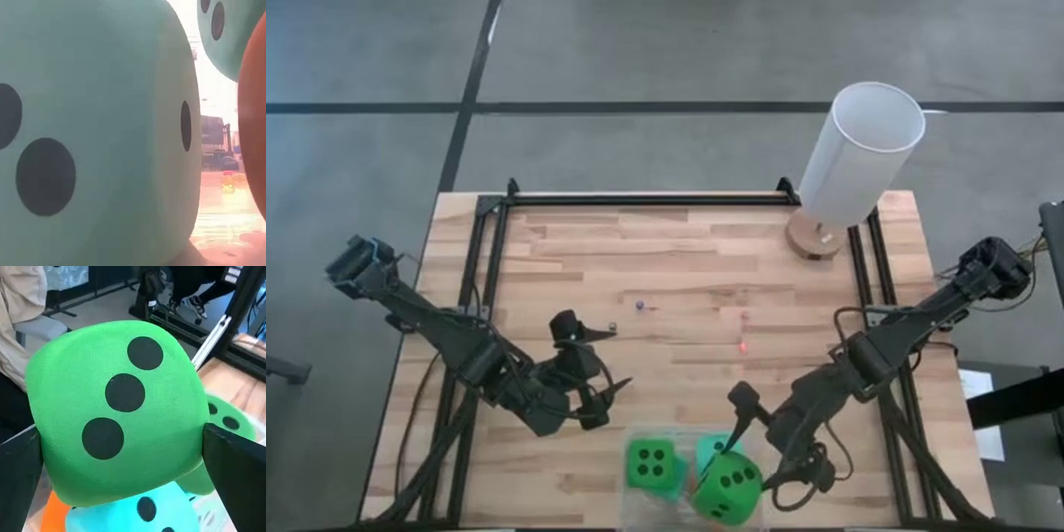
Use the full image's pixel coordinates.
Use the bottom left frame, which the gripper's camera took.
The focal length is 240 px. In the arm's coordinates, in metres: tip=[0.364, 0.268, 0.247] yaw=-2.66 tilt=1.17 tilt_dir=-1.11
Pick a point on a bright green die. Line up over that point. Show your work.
Bright green die: at (118, 410)
Where the gripper would land: (128, 438)
Offset right in the picture ~ -0.005 m
Offset up in the picture ~ 0.003 m
Picture right, in the arm's axes = (cos(yaw), sin(yaw)) = (cos(-2.66), sin(-2.66)) = (-0.886, -0.463)
Picture up, in the arm's axes = (-sin(yaw), cos(yaw)) = (0.463, -0.886)
Move = offset right * picture right + offset up * picture up = -0.005 * (-0.886, -0.463) + 0.003 * (0.463, -0.886) = (0.006, 0.000) m
Goal = tip + move = (0.364, 0.268) + (0.006, 0.000) = (0.370, 0.268) m
Length of the move = sqrt(0.006**2 + 0.000**2) = 0.006 m
Lined up before moving (within 0.02 m)? 0.006 < 0.02, so yes
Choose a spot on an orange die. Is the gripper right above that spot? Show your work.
Orange die: at (54, 513)
Where the gripper would land: (128, 438)
Offset right in the picture ~ -0.056 m
Offset up in the picture ~ 0.031 m, ignoring height (the point only appears below the landing spot because of the viewpoint)
Picture right, in the arm's axes = (cos(yaw), sin(yaw)) = (cos(-2.66), sin(-2.66)) = (-0.886, -0.463)
Picture up, in the arm's axes = (-sin(yaw), cos(yaw)) = (0.463, -0.886)
Move = offset right * picture right + offset up * picture up = -0.056 * (-0.886, -0.463) + 0.031 * (0.463, -0.886) = (0.064, -0.002) m
Goal = tip + move = (0.364, 0.268) + (0.064, -0.002) = (0.428, 0.266) m
Length of the move = sqrt(0.064**2 + (-0.002)**2) = 0.064 m
Lined up (within 0.02 m)? 0.064 >= 0.02, so no
